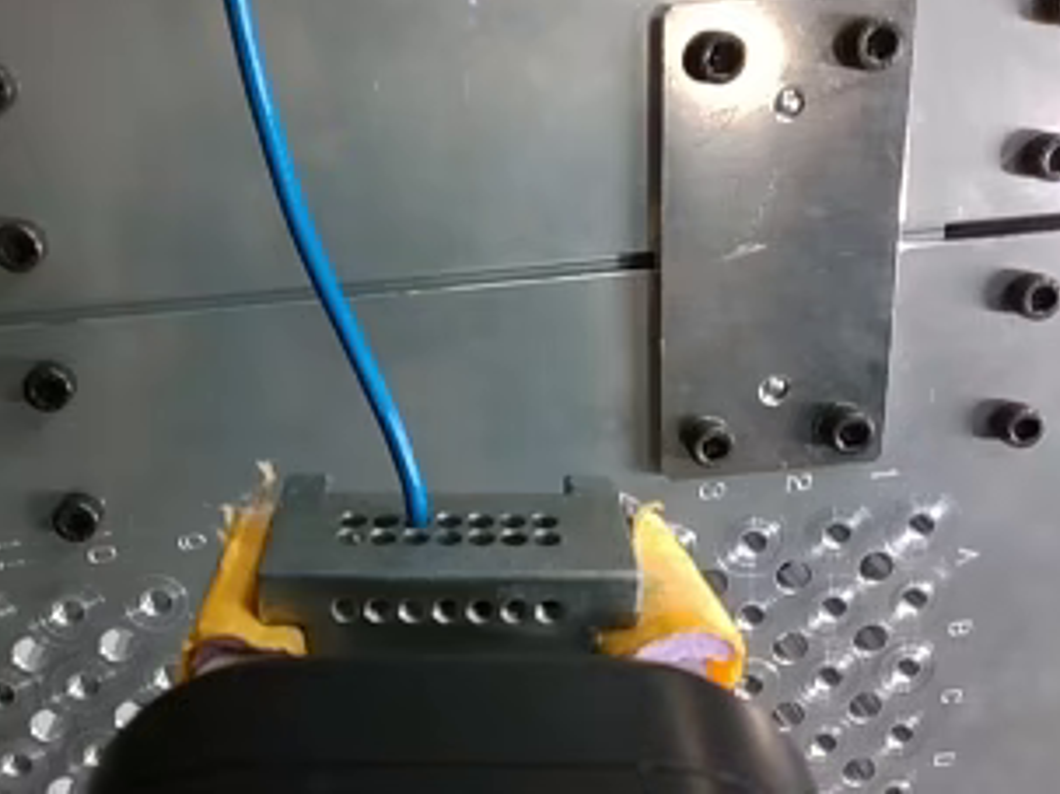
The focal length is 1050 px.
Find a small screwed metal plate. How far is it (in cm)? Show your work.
Pixel: (781, 232)
Edges: (652, 232), (900, 232)
Size in pixels = 900 - 652 = 248 px
Real size: about 5.2 cm
Distance = focal length * real size / size in pixels = 1050 * 5.2 / 248 = 22.0 cm
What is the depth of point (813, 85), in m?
0.209
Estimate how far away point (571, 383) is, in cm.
23.3
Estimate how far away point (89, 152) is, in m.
0.208
